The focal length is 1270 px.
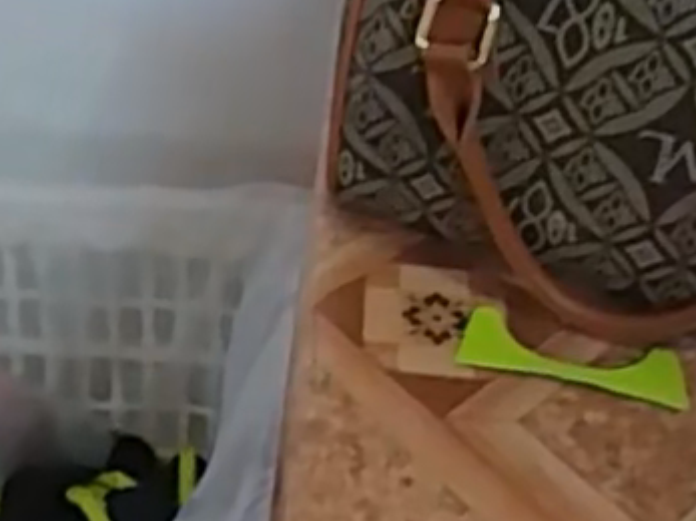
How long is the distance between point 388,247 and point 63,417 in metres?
0.753

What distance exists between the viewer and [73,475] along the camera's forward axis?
1244 mm

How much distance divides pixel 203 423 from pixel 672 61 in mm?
857

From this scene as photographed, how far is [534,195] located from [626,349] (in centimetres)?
7.2

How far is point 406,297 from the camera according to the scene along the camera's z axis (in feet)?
1.725

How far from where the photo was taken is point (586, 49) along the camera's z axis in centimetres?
46.2

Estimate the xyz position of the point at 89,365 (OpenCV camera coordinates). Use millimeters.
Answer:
(-244, 98, 1208)

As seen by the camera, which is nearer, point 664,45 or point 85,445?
point 664,45

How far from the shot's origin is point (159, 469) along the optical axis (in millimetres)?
1248

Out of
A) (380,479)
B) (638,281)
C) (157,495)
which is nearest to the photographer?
(380,479)

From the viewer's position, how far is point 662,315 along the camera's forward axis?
0.507 m

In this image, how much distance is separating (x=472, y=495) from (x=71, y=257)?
737mm

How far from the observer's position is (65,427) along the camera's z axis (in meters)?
1.239

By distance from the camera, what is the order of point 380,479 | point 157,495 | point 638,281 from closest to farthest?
point 380,479
point 638,281
point 157,495

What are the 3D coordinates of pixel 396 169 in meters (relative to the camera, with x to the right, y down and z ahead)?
(0.020, -0.038, 0.522)

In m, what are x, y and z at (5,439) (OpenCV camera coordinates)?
(-0.330, 0.172, 1.241)

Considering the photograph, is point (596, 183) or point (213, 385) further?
point (213, 385)

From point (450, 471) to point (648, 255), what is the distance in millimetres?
122

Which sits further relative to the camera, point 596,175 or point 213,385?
point 213,385

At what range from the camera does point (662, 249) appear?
496mm

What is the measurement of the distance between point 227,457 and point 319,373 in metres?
0.417

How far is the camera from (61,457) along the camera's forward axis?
4.115 ft

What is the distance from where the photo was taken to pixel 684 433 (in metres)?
0.478
